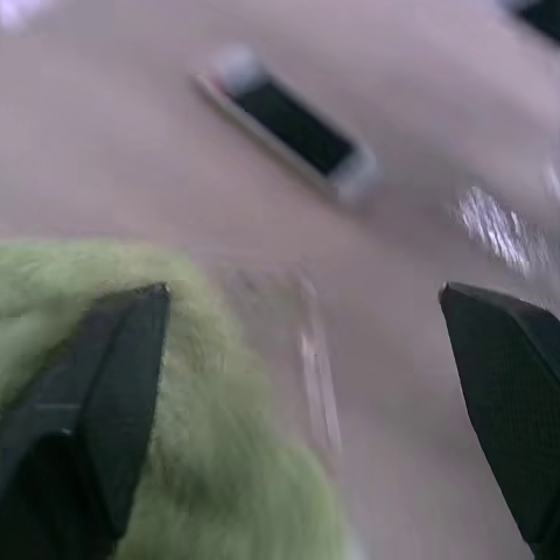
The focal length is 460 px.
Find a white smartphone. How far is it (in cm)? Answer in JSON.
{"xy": [337, 162], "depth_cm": 26.2}
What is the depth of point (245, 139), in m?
0.245
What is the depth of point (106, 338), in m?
0.071
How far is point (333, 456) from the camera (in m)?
0.146
